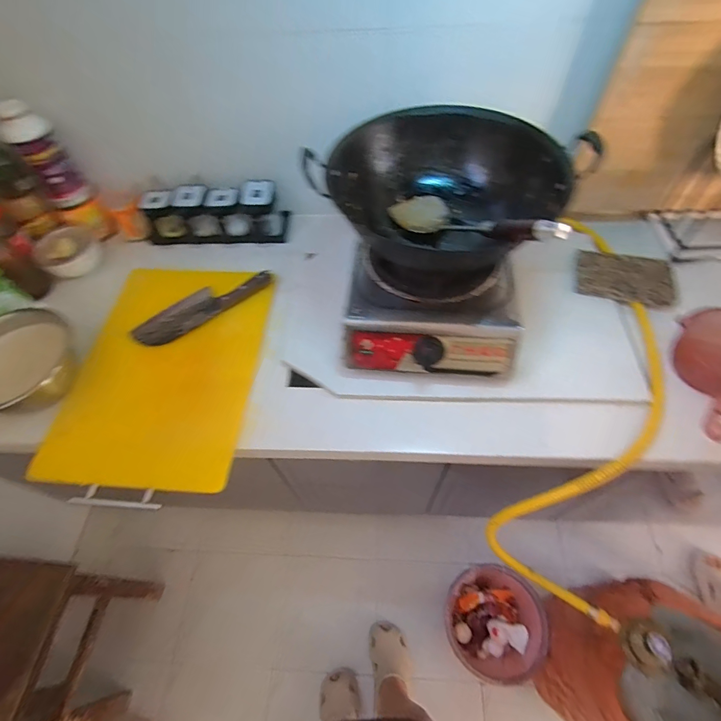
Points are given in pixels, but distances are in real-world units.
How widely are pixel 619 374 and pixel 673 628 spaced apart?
476 mm

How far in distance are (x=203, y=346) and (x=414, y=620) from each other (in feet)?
3.485

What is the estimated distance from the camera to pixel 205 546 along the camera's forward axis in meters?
1.332

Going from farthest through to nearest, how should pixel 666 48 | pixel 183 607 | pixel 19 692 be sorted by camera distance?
pixel 183 607 > pixel 19 692 > pixel 666 48

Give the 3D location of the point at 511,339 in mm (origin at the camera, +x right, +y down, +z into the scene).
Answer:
(245, -34, 646)

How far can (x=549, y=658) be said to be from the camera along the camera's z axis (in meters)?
0.923

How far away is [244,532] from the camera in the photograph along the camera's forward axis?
1358 mm

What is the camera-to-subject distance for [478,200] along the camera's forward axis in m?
0.710

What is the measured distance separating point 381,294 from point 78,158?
0.728 m

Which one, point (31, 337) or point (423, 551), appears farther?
point (423, 551)

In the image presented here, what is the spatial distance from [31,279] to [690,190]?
1.340 metres

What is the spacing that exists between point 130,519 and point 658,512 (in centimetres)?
179.9

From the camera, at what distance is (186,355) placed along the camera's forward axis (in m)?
0.754

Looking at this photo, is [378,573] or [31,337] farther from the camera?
[378,573]

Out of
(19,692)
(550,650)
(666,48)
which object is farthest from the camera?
(550,650)

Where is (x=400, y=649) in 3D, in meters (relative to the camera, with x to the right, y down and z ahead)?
(0.111, 0.815, 1.123)

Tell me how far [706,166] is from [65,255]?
4.274ft

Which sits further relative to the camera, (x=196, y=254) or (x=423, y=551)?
(x=423, y=551)

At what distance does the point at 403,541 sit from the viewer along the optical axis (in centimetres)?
133.0

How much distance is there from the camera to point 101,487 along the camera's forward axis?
2.142 feet

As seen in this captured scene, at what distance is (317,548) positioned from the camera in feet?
4.366

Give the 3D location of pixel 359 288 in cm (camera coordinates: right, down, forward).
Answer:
(-0.1, -12.4, 68.8)

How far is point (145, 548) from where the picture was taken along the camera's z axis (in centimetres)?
129.5
